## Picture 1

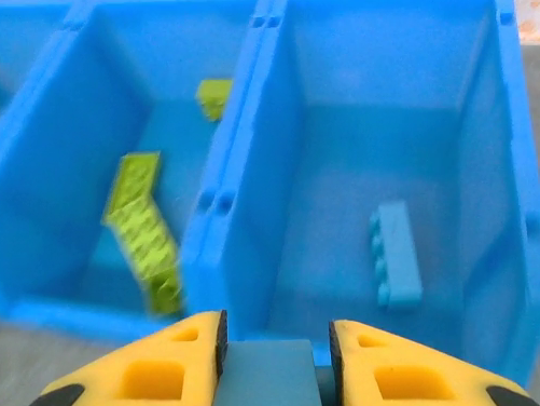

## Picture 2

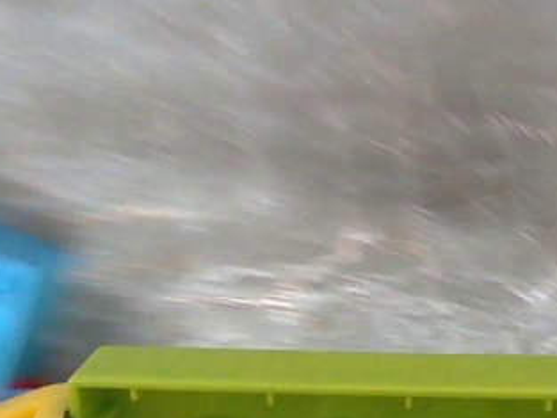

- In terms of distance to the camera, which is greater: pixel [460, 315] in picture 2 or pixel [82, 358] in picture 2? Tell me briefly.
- Pixel [82, 358] in picture 2 is further away.
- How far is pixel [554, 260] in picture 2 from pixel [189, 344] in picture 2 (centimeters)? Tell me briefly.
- About 8.6 cm, straight-line.
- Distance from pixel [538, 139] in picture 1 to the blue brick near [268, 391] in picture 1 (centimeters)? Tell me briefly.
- Straight line: 33.8 cm.
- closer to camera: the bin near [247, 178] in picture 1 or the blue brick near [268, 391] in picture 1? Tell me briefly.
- The blue brick sits closer.
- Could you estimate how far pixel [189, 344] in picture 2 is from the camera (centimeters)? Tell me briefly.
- Approximately 17.0 cm.
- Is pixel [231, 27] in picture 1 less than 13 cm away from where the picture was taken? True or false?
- False
